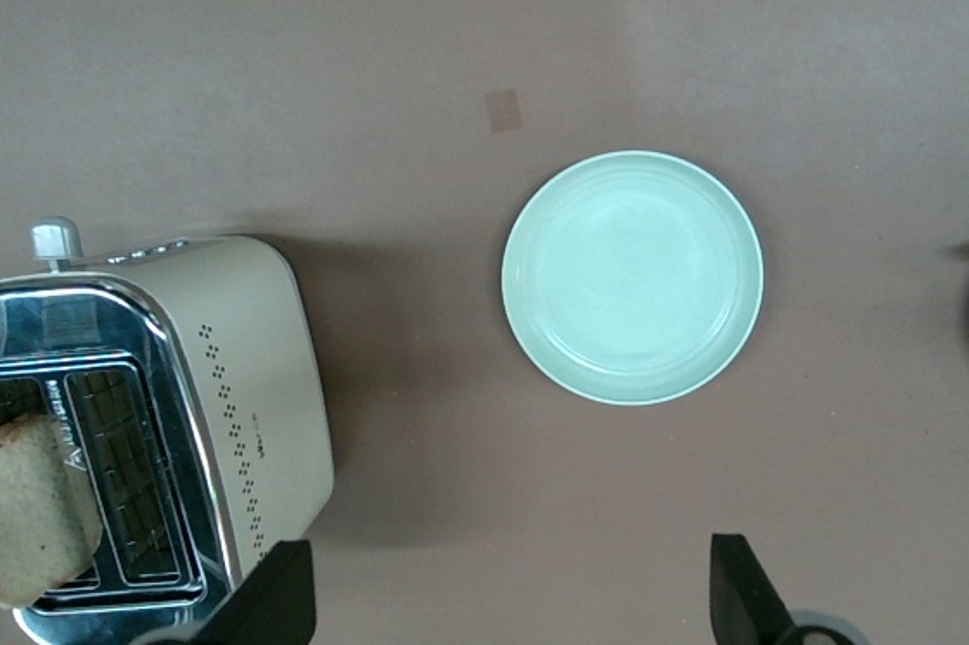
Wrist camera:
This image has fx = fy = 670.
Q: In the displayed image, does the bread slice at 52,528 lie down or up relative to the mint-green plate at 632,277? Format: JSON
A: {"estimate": "down"}
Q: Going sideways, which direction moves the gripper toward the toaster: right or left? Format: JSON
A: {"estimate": "left"}
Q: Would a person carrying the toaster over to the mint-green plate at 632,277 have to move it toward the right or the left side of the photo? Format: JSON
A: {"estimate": "right"}
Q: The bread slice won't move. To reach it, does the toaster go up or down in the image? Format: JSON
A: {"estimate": "down"}
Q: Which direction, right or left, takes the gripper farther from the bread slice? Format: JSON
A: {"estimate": "right"}
